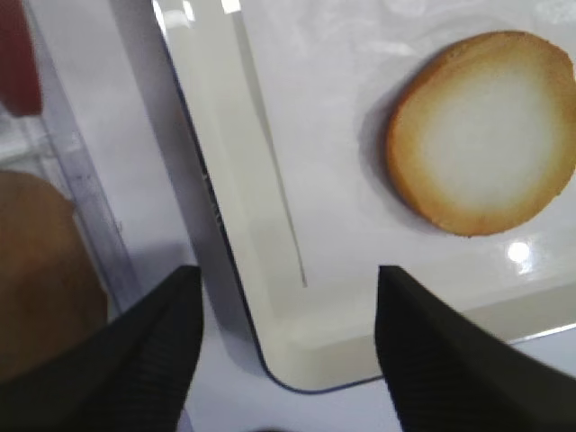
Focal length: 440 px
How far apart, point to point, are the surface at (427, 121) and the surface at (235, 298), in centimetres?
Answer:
They're about 13.5 cm apart.
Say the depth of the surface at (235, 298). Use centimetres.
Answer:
Close to 24.1 cm.
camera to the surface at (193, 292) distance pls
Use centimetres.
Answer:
Roughly 10.9 cm.
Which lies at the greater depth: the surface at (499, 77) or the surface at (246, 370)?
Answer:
The surface at (246, 370) is more distant.
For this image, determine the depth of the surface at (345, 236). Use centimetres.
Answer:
Maybe 23.5 cm.
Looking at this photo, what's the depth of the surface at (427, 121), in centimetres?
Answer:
Roughly 20.6 cm.
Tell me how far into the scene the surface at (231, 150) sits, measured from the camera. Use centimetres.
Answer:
I'd say 21.4 cm.
